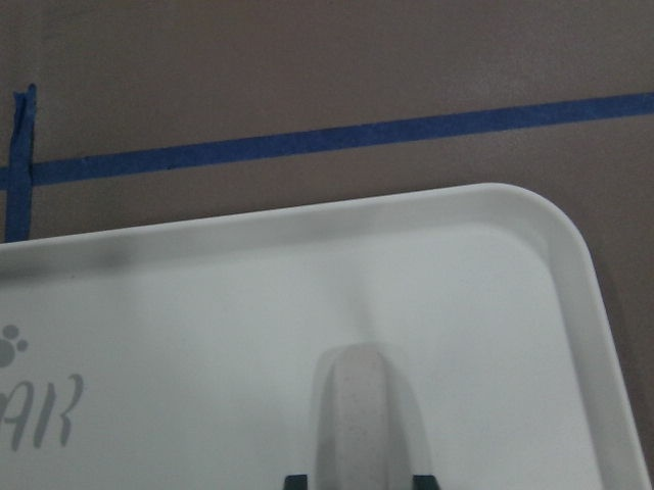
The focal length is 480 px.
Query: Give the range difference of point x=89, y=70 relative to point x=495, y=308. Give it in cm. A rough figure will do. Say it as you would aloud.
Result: Three centimetres.
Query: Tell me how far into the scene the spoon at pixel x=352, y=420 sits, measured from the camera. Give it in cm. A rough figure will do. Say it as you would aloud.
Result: Seventeen centimetres.
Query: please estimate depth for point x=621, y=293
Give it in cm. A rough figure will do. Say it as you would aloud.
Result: Eighteen centimetres.
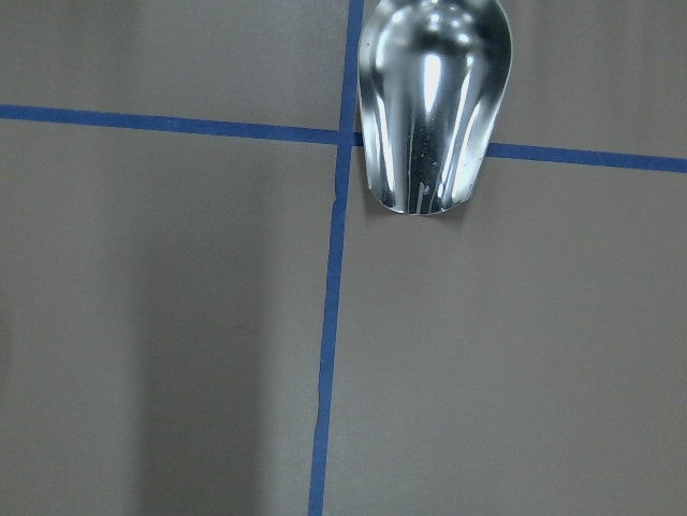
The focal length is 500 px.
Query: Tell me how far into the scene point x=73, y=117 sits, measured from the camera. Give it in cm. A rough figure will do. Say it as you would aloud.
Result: Thirty-five centimetres.
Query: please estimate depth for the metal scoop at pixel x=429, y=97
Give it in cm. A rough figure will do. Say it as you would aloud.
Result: Thirty-two centimetres.
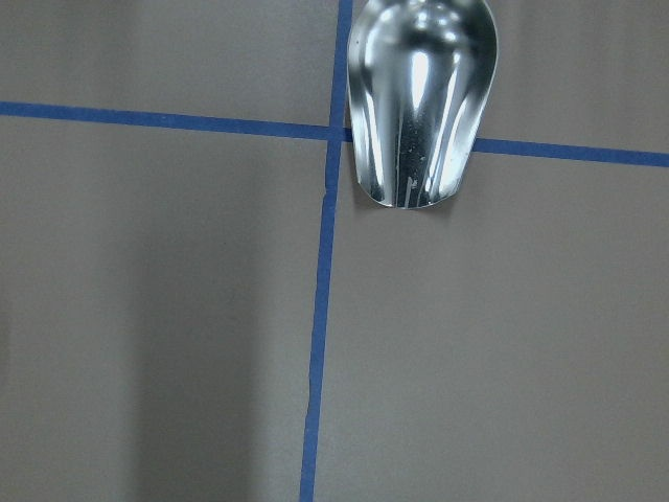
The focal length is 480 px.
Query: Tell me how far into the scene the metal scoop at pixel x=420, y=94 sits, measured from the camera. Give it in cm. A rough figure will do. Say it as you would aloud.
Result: Thirty-two centimetres.
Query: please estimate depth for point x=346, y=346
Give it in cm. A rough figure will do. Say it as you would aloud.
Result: Thirty-five centimetres.
